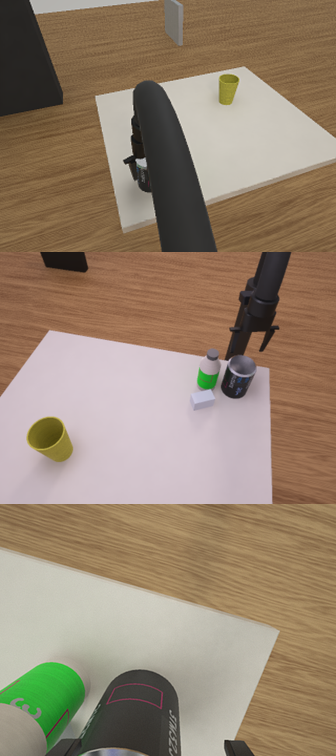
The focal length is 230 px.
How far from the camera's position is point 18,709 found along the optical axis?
0.458ft

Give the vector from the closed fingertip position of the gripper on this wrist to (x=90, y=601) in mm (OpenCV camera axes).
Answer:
(-62, -81, 94)

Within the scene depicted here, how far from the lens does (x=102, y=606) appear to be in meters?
0.207

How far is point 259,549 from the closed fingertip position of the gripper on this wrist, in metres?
0.844

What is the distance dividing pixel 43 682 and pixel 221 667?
15.3 centimetres

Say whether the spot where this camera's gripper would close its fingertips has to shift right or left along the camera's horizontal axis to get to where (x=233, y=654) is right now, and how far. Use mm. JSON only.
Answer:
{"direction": "right", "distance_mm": 70}

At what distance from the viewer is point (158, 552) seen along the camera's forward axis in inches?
32.13

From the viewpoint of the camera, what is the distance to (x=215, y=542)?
2.642 feet

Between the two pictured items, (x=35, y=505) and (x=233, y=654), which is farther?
(x=35, y=505)

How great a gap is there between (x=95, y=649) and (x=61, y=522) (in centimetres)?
76.5

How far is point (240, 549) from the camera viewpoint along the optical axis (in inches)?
31.88

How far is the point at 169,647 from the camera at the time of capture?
0.707 ft

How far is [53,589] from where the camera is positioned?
0.204 meters

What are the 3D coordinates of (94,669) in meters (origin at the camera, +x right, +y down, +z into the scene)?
(-0.072, 0.039, 0.222)

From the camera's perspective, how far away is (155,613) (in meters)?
0.208

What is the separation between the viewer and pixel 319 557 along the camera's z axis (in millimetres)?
811

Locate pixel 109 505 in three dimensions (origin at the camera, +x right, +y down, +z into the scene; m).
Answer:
(-0.201, -0.428, 0.783)

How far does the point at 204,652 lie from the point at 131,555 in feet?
2.268

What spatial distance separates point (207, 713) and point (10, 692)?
171 millimetres

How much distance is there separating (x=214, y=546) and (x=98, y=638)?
706 mm

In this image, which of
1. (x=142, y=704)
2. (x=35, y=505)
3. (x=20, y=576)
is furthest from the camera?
(x=35, y=505)

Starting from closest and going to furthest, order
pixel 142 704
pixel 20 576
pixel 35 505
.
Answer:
pixel 142 704, pixel 20 576, pixel 35 505

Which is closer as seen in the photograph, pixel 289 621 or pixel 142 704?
pixel 142 704

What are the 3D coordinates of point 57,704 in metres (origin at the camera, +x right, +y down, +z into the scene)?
(-0.080, 0.054, 0.165)

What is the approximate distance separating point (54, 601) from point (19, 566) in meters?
0.041

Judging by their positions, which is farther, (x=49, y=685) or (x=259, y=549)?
(x=259, y=549)
